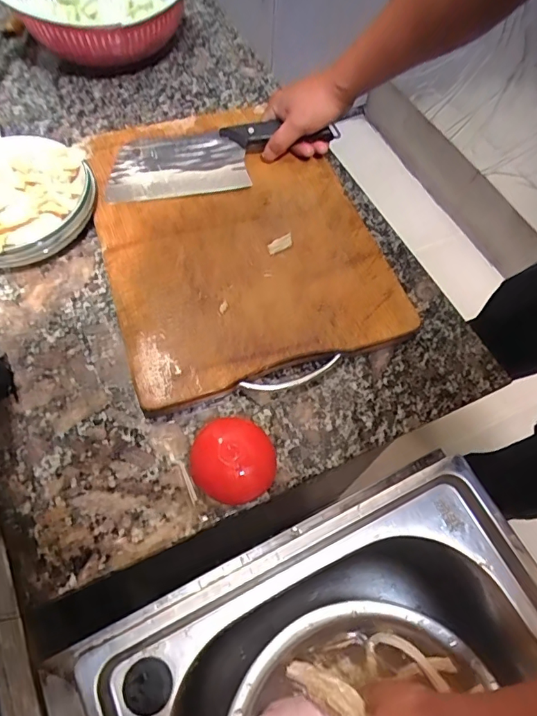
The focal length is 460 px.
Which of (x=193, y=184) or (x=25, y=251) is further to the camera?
(x=193, y=184)

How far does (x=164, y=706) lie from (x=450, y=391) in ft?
1.209

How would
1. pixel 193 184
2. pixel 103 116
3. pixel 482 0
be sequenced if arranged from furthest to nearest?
pixel 103 116 > pixel 193 184 > pixel 482 0

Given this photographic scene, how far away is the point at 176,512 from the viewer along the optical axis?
1.311 feet

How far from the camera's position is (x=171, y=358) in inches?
17.53

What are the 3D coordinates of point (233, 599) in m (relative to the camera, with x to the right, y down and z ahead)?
(-0.029, 0.202, 0.386)

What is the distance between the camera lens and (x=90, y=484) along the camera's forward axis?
40.8 centimetres

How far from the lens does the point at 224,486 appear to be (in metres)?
0.375

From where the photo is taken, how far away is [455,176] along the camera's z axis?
1.463m

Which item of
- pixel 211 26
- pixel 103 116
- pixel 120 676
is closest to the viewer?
pixel 120 676

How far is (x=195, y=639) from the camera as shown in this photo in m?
0.373

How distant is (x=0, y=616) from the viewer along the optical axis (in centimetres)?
33.4

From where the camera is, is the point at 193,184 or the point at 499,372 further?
the point at 193,184

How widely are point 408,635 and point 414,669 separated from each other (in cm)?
3.4

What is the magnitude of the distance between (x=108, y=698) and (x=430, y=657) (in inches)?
12.45

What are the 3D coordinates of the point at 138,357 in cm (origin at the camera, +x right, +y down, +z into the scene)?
(-12.5, -0.1, 44.4)

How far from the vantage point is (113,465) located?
1.365 ft

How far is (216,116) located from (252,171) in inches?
4.86

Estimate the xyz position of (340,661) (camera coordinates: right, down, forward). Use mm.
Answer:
(77, 322, 489)

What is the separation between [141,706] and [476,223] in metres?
1.490

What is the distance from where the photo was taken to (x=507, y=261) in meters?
1.400

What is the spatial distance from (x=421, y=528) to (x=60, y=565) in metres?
0.312
